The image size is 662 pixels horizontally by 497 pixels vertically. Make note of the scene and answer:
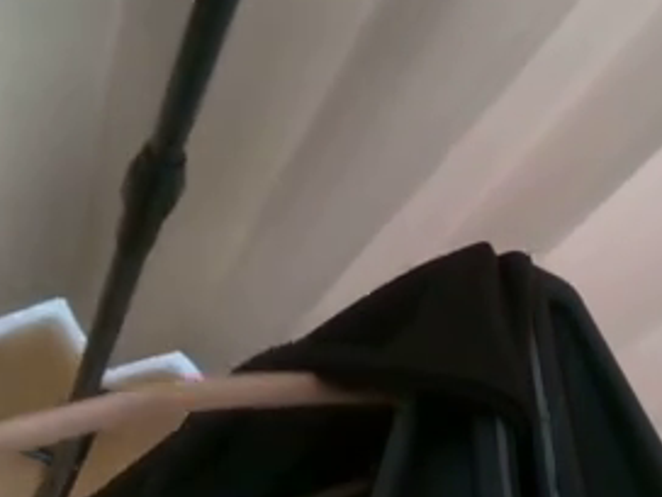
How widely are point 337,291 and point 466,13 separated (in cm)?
41.1

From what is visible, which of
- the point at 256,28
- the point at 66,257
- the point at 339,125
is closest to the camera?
the point at 256,28

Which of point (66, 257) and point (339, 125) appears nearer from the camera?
point (339, 125)

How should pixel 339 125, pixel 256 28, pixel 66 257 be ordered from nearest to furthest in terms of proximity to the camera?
pixel 256 28 → pixel 339 125 → pixel 66 257

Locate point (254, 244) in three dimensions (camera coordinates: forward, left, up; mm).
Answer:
(1040, 92, 1)

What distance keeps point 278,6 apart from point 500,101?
0.210 m

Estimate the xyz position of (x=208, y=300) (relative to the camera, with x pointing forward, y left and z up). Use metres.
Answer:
(1.175, 0.171, -0.079)

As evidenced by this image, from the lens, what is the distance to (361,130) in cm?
82.9

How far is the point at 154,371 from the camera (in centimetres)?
131.1

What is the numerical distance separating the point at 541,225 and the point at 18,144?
589 millimetres

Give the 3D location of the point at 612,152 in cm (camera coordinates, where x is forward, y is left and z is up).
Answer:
(73.6, -27.1, 9.2)

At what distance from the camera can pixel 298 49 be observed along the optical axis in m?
0.757

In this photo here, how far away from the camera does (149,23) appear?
80.8 centimetres

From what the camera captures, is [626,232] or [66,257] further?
[66,257]

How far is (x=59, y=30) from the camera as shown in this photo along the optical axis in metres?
0.833

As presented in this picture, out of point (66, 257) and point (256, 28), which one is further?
point (66, 257)

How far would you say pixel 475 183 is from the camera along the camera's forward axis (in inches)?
32.43

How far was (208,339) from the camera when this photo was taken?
4.062 feet

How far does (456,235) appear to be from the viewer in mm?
899

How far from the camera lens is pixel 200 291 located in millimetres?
1148

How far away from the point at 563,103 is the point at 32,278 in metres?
0.830

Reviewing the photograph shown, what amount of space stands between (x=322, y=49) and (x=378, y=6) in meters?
0.071

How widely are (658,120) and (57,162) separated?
0.694 meters
